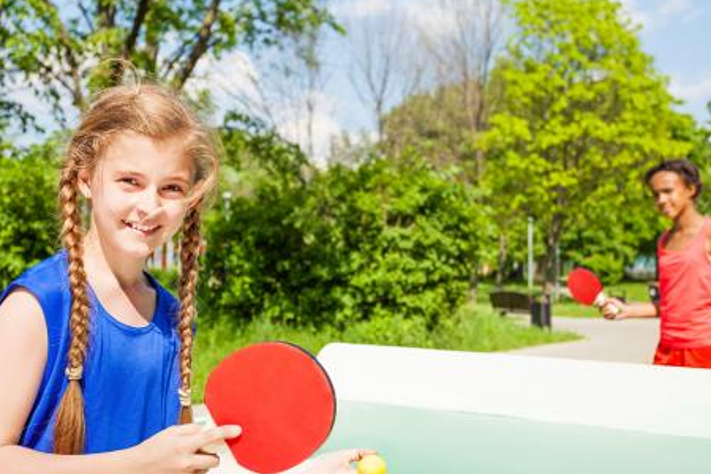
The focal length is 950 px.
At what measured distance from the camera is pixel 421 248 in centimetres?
1167

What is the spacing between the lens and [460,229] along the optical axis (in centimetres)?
1193

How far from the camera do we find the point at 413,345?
11.3m

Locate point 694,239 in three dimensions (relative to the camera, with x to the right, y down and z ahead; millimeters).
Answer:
(1777, 12, 4982)

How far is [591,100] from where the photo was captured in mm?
26365

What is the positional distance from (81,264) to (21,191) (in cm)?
907

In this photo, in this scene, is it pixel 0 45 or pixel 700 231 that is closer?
pixel 700 231

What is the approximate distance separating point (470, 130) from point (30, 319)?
28.4 m

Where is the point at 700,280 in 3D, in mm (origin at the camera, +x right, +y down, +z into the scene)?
(1787, 225, 4921)

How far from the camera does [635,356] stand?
13.3 meters

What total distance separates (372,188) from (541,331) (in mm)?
5835

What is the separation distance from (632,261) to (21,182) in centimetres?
4650

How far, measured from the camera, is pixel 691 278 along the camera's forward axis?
494cm

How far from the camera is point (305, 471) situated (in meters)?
2.35

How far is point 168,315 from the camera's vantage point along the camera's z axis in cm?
206

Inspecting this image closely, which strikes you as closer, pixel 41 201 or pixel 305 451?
pixel 305 451

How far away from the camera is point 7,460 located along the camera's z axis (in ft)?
5.44

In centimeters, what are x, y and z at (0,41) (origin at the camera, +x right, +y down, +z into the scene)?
(-449, -247, 1197)

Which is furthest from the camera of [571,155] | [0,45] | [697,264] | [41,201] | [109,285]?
[571,155]

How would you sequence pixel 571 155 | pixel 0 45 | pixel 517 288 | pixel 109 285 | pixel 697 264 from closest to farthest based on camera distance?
pixel 109 285
pixel 697 264
pixel 0 45
pixel 571 155
pixel 517 288

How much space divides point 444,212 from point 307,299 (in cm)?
202

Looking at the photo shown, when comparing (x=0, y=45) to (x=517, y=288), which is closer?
(x=0, y=45)

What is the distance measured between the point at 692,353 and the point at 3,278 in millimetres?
7342
